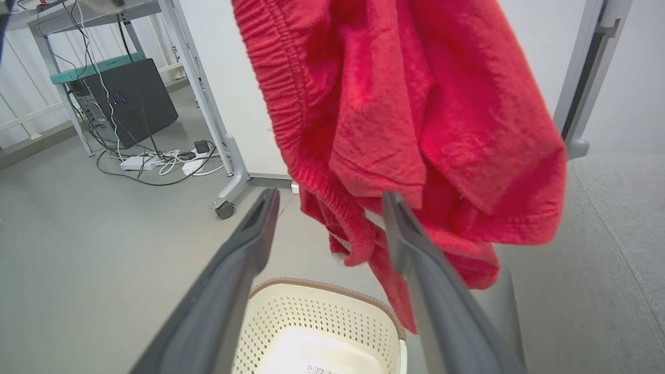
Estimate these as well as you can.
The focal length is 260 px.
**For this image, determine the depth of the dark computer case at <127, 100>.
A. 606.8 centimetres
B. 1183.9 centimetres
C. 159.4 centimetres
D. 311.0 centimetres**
C. 159.4 centimetres

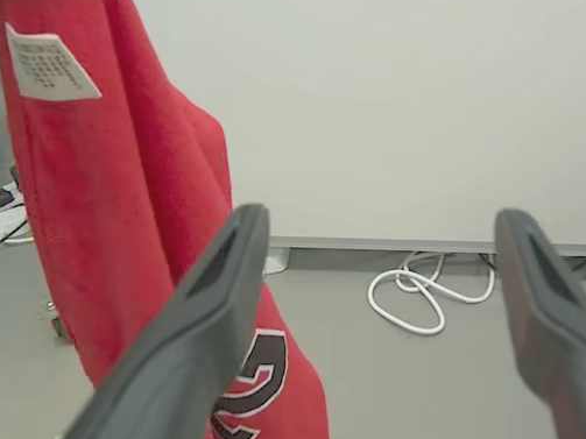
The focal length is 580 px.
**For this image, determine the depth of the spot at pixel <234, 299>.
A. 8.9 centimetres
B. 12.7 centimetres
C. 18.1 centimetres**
A. 8.9 centimetres

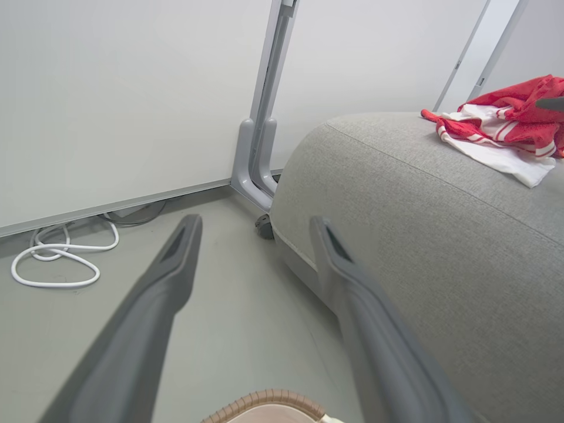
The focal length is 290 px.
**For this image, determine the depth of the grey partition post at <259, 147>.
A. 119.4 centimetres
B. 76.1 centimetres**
B. 76.1 centimetres

